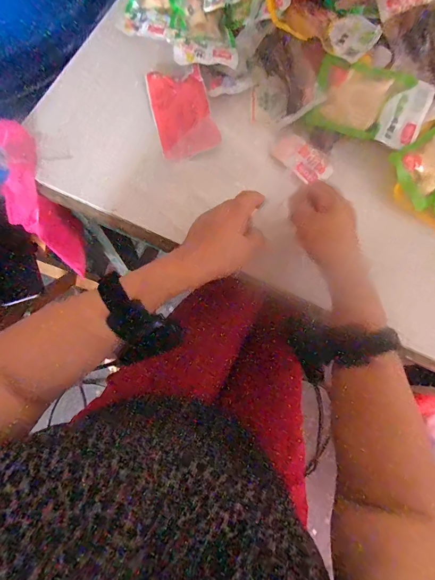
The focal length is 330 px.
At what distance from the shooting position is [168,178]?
40.9 cm

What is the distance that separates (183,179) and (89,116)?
0.471 feet

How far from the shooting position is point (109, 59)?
44.1 centimetres

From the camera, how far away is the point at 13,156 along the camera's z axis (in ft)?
1.333

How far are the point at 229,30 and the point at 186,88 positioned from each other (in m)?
0.098

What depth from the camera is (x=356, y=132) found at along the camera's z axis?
1.333 ft

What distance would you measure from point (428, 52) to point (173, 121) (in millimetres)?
314

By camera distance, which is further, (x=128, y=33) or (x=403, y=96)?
(x=128, y=33)

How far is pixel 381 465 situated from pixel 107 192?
400 mm

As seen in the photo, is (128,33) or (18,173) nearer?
(18,173)

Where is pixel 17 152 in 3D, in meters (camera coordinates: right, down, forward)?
(-0.249, -0.172, 0.409)

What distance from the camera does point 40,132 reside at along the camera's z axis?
1.341ft

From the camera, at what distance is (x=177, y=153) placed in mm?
411

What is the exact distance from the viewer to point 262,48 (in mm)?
431

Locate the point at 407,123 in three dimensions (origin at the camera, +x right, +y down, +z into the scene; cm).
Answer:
(23.5, -20.6, 40.5)

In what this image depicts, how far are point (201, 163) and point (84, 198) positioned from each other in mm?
149

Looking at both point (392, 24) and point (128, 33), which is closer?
point (392, 24)

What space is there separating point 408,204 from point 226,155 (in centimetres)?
23.2

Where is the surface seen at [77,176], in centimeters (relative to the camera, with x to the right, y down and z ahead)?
(-16.8, -13.7, 39.4)

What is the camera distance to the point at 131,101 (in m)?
0.425

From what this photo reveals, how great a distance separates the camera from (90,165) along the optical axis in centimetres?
39.8
